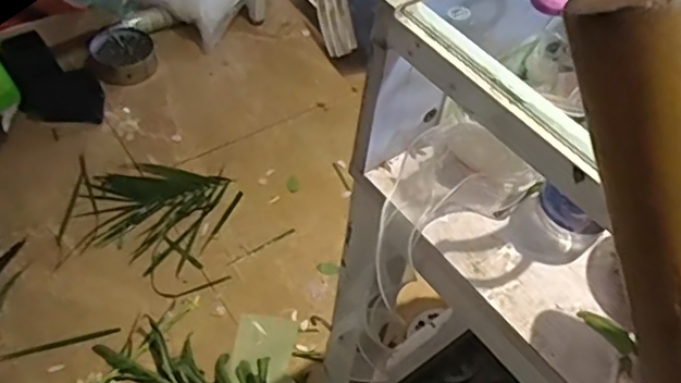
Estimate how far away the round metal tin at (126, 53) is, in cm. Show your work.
Endpoints: (86, 61), (157, 61)
True span ≈ 16.6 cm
Apparent span = 157 - 86 = 71 px
Focal length ≈ 630 px
Depth = focal length · true span / apparent span = 630 · 16.6 / 71 = 147.3 cm
